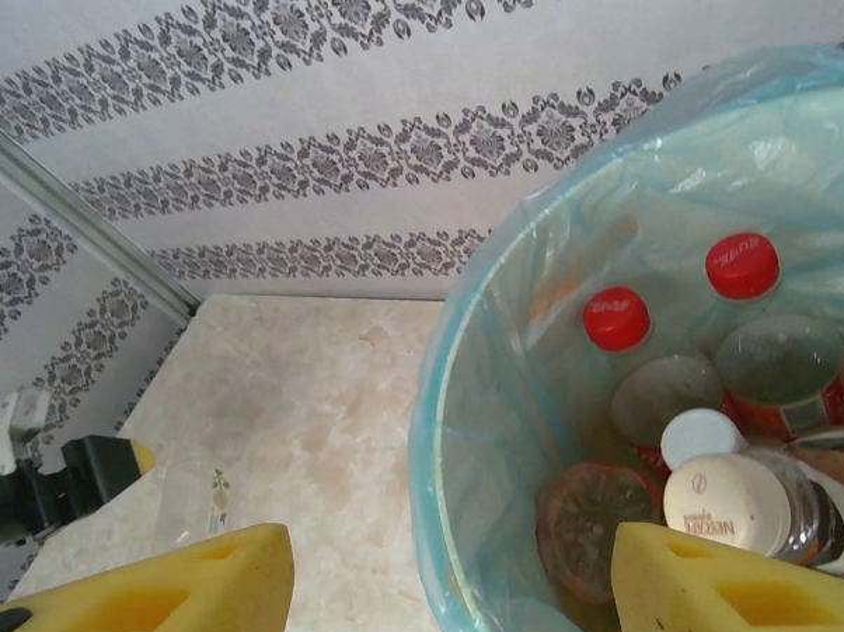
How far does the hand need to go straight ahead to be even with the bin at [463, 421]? 10.7 centimeters.
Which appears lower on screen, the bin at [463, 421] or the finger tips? The finger tips.
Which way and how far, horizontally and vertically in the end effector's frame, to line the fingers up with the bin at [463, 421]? Right by 0.5 centimeters, then down by 4.6 centimeters.
